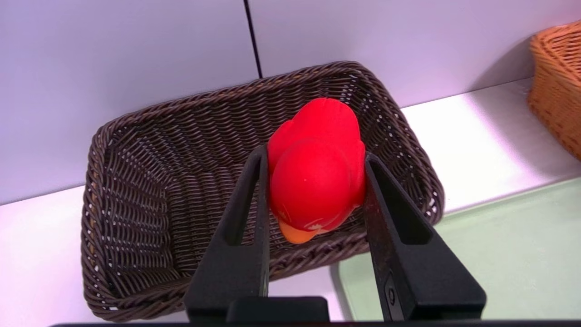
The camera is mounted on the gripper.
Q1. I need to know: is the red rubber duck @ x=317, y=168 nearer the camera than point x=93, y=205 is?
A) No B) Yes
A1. B

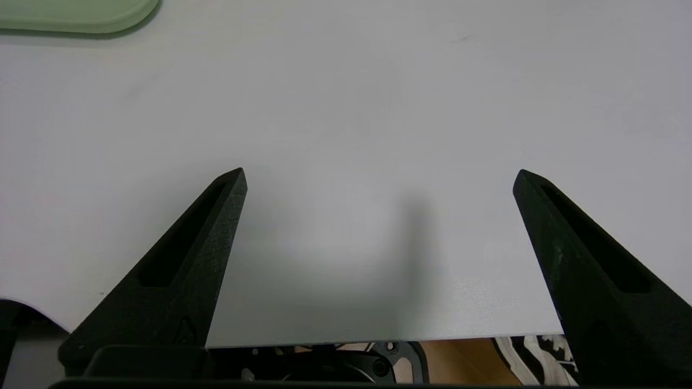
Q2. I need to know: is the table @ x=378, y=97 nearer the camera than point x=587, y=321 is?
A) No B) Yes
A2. A

